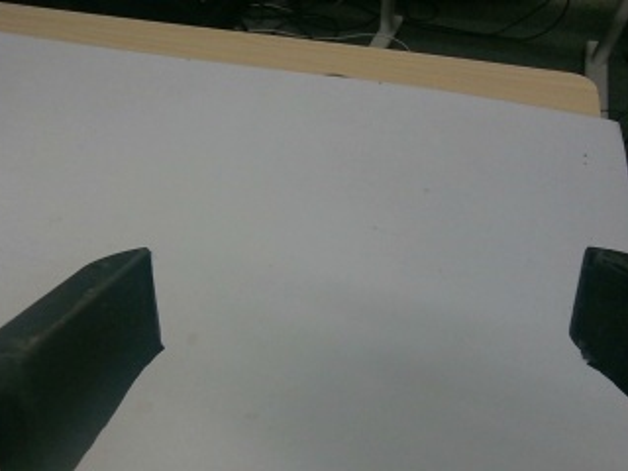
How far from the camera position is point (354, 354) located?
0.793 feet

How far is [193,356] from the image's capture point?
0.807 feet

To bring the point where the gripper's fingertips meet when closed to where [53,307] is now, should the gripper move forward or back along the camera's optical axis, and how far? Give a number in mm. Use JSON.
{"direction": "back", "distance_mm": 47}

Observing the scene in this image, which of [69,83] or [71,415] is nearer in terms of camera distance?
[71,415]

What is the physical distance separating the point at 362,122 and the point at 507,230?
151mm

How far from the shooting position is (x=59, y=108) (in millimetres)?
412

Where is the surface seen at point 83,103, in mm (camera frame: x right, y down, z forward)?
(-223, -128, 415)

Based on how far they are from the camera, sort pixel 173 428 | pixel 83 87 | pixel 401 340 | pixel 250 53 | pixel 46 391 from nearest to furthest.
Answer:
pixel 46 391 → pixel 173 428 → pixel 401 340 → pixel 83 87 → pixel 250 53

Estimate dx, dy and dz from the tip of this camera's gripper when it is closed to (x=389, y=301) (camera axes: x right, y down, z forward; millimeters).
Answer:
(35, 34, 148)

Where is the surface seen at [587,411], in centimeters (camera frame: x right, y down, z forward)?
(14.2, 9.1, 21.6)

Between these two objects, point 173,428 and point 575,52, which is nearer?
point 173,428

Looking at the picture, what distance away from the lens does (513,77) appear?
1.384ft

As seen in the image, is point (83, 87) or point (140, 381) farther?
point (83, 87)

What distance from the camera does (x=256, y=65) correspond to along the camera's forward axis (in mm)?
463

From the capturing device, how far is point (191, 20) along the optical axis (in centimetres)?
155.2

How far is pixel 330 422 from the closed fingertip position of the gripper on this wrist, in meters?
0.14

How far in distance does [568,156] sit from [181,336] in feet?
1.02

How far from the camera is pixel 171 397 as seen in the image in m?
0.23

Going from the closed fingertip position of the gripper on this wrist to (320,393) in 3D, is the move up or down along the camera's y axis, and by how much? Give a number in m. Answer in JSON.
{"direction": "down", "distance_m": 0.079}

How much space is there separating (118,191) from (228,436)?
0.684ft

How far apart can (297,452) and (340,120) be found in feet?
0.85

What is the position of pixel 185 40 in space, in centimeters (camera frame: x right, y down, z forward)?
(-15.2, -23.1, 50.7)

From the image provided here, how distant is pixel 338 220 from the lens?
0.30 meters

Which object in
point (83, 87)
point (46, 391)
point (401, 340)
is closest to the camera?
point (46, 391)

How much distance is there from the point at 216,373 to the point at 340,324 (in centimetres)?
7.5

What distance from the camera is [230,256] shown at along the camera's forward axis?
287 millimetres

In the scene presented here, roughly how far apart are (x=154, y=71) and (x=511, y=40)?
1.50 meters
